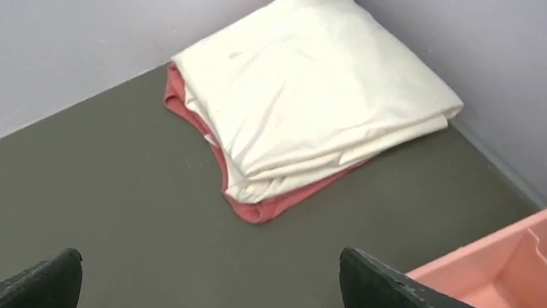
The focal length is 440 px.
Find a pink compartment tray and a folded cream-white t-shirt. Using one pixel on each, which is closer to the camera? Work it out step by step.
Pink compartment tray: at (520, 262), depth ~ 30.2 cm
Folded cream-white t-shirt: at (309, 83), depth ~ 44.9 cm
Depths: 30.2 < 44.9
Closer to the camera: pink compartment tray
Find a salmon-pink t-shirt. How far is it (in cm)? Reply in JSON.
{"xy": [254, 207], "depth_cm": 41.9}
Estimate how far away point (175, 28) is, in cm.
56.3
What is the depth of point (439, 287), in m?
0.304
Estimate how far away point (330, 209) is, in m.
0.413
